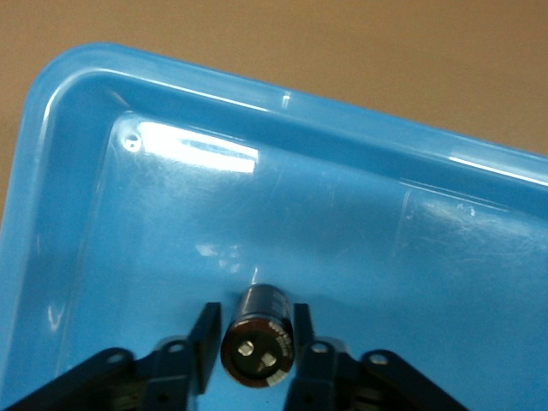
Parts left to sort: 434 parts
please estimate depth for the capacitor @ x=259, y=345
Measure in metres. about 0.134 meters
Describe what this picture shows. A black two-fingered gripper has its fingers on either side of a dark cylindrical component with two metal terminals, over a shiny blue tray on a tan surface.
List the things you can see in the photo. A blue plastic tray, a dark cylindrical capacitor, two black gripper fingers and a tan surface.
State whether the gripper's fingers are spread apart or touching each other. Spread apart
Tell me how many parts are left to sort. 434 parts
